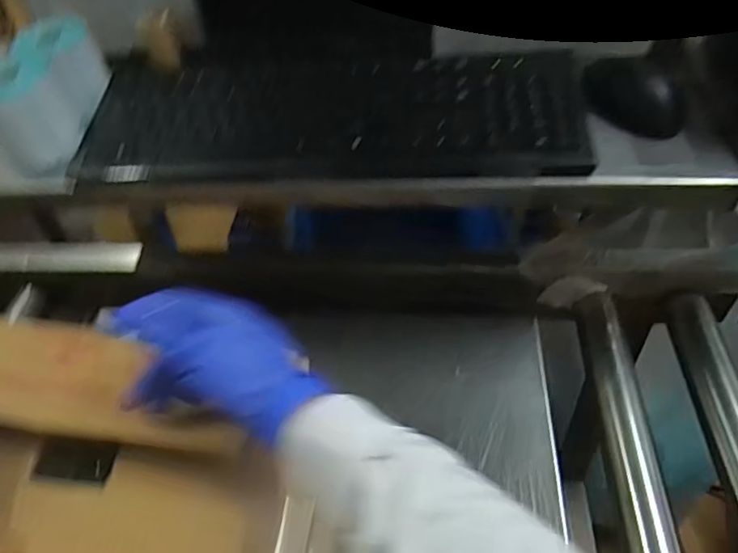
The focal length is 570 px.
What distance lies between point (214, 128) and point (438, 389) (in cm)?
33.1

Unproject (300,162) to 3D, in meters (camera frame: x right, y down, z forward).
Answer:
(-0.058, -0.097, 0.482)

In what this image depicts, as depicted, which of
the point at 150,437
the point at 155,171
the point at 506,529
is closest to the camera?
the point at 506,529

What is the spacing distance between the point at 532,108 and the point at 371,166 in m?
0.14

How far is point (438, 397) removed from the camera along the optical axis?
0.57 metres

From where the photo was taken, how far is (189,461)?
0.42 meters

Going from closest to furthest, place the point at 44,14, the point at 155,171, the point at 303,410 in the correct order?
the point at 303,410, the point at 155,171, the point at 44,14

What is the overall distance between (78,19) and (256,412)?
482 millimetres

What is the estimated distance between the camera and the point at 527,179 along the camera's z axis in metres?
0.46

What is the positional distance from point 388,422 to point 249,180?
10.18 inches

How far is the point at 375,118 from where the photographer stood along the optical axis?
490 mm

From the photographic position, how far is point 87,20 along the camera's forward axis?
582 mm

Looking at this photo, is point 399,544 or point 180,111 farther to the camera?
point 180,111

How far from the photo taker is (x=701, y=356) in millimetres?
591

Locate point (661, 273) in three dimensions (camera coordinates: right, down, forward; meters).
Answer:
(0.324, -0.003, 0.627)

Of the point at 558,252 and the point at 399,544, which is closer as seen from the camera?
the point at 399,544

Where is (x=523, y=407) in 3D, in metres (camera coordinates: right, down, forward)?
(0.151, 0.129, 0.556)

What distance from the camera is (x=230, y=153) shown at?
0.49m

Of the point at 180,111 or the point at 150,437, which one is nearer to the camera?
the point at 150,437

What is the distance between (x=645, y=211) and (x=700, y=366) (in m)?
0.19

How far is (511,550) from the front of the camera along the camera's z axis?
254 mm

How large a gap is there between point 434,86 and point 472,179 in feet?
0.33

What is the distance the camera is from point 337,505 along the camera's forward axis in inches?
11.69
